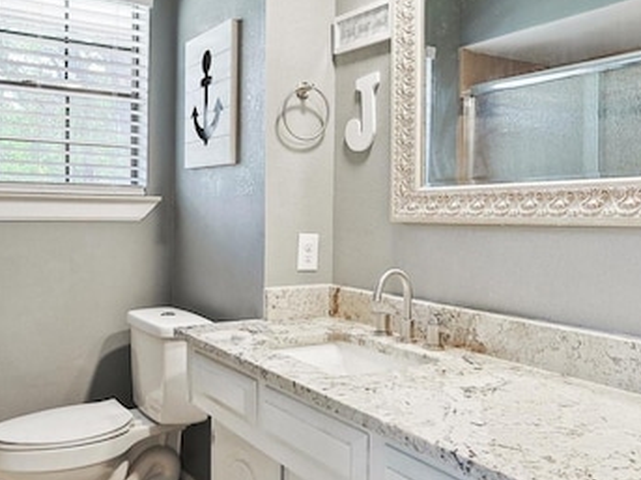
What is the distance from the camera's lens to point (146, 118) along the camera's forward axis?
2.69 m

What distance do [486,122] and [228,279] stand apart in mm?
1120

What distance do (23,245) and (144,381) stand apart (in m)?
0.74

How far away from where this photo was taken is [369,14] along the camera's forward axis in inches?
79.1

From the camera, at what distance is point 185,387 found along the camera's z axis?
2294 mm

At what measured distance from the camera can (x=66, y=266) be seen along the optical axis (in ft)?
8.32

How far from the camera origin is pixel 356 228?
6.98ft

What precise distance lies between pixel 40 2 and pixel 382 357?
6.48 ft

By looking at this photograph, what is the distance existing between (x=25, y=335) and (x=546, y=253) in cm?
201

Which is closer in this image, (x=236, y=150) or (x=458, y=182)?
(x=458, y=182)

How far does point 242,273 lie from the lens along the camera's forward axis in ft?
7.34

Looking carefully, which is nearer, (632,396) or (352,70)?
(632,396)

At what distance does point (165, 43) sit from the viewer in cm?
272

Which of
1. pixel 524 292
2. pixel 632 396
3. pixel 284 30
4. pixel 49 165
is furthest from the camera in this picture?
pixel 49 165

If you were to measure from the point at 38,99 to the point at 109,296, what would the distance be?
0.87 metres

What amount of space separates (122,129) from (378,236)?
51.8 inches

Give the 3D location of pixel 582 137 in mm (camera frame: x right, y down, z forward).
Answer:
(591, -236, 1446)

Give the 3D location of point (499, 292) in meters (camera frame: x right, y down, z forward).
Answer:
(0.46, 0.13, 1.65)

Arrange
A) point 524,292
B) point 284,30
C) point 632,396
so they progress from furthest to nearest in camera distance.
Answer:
1. point 284,30
2. point 524,292
3. point 632,396

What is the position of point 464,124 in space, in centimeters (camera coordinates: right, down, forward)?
(39, -32, 173)

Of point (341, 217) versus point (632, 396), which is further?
point (341, 217)

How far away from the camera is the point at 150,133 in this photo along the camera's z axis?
271 cm

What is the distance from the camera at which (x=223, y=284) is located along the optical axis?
236 centimetres
